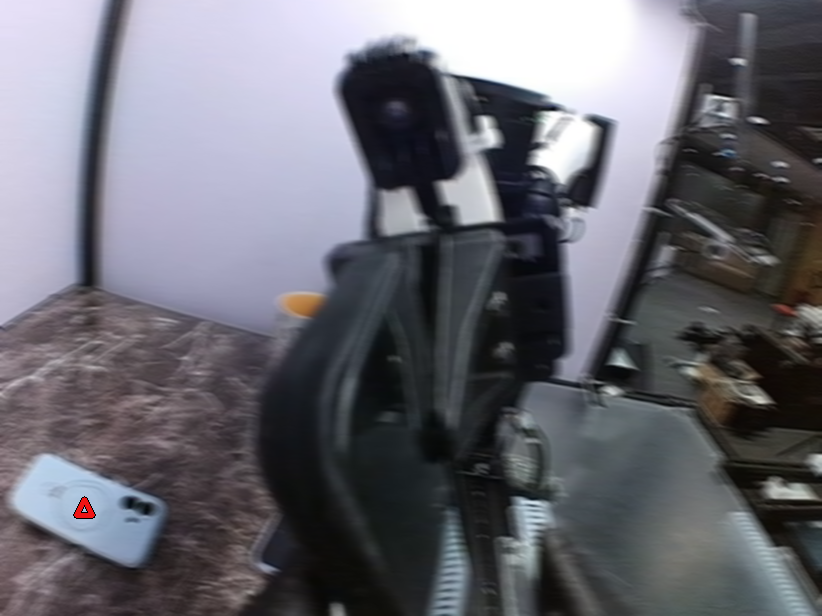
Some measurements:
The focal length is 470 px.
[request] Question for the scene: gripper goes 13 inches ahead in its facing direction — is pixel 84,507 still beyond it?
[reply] No.
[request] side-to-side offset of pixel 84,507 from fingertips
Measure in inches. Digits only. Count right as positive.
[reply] -12.3
